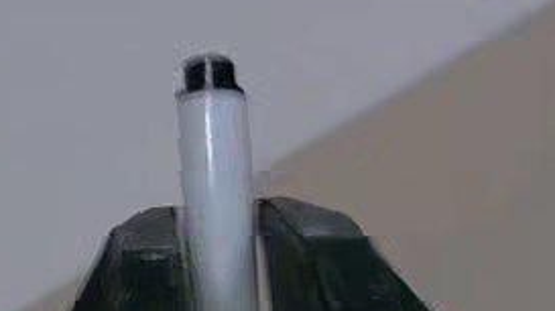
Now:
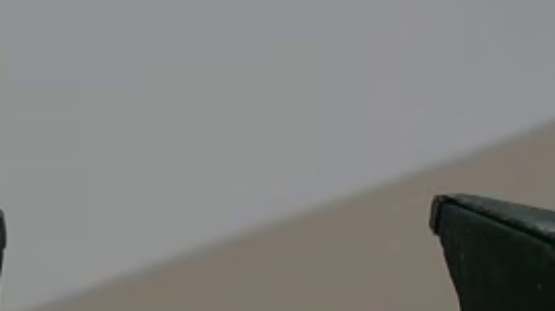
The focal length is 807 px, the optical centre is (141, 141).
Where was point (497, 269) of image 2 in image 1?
on the gripper
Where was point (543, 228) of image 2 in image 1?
on the gripper
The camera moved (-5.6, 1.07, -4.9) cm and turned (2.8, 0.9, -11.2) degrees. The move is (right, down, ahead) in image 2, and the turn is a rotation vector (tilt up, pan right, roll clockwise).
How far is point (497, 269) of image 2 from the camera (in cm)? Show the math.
In image 1: it moves with the camera, so can't triangulate
Depth ≈ 8.8 cm
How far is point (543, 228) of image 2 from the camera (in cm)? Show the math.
In image 1: it moves with the camera, so can't triangulate
Depth ≈ 8.1 cm
